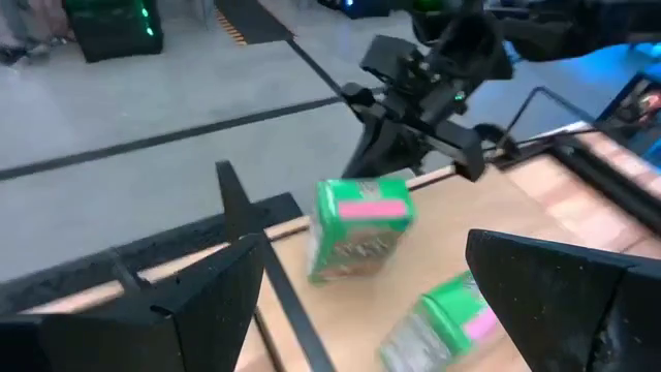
How far back from the lens is the green cereal box seen at (364, 216)?
28.0 centimetres.

